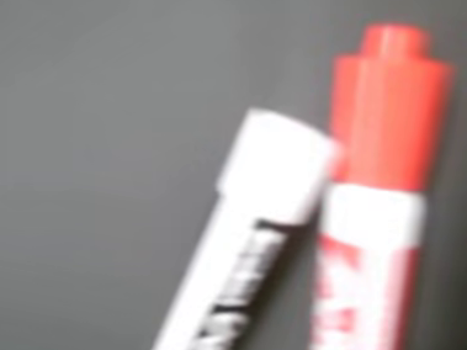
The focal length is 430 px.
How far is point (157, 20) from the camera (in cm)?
11.4
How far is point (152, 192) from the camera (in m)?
0.13
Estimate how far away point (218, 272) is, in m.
0.11
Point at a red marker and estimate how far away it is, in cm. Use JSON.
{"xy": [391, 88], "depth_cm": 8.5}
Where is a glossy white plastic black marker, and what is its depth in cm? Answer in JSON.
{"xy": [272, 178], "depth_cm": 9.9}
